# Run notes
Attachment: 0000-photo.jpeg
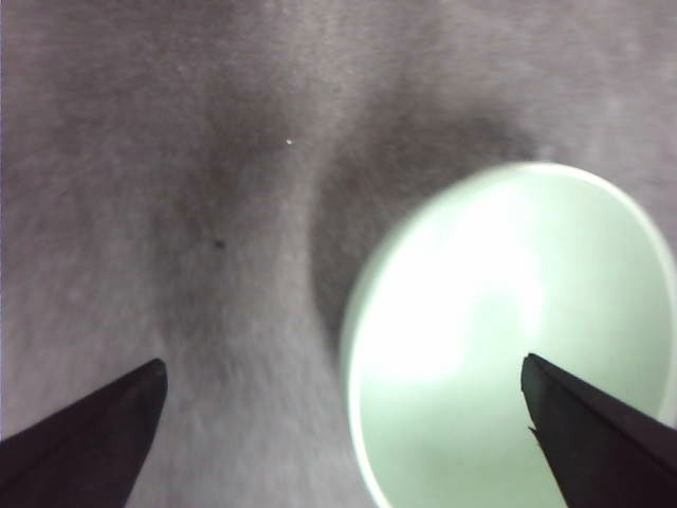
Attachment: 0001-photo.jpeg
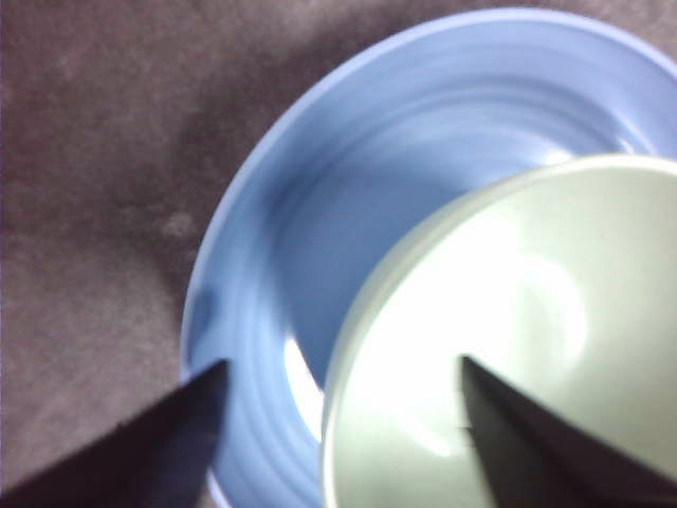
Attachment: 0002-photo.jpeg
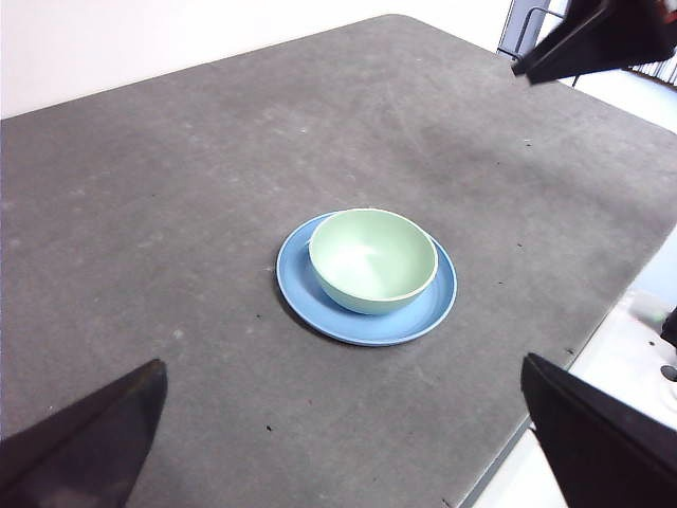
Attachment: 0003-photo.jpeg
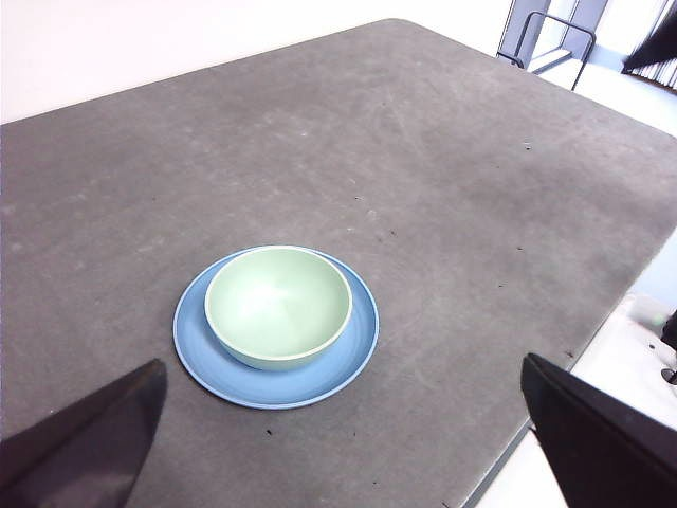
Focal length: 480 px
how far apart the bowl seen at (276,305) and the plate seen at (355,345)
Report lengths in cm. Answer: 10 centimeters
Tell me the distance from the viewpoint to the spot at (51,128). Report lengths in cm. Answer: 71 centimeters
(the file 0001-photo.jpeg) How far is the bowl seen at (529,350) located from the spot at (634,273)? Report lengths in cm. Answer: 4 centimeters
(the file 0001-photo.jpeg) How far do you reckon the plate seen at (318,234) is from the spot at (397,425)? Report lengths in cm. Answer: 7 centimeters
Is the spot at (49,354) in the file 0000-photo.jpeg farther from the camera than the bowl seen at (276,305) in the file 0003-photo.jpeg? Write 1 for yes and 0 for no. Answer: 0
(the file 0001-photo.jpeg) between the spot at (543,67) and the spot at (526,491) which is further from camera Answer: the spot at (543,67)
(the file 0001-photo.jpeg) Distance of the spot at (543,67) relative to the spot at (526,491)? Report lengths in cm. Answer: 12 centimeters
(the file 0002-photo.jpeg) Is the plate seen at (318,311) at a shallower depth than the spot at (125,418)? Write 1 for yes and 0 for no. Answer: 0
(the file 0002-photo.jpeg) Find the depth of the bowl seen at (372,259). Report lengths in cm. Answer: 56 centimeters
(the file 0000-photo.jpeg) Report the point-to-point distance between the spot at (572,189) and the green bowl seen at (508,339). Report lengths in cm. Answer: 8 centimeters
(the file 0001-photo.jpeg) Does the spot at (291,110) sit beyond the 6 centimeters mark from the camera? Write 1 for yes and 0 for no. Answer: 1
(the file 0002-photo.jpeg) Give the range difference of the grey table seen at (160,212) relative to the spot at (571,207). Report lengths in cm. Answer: -9 centimeters
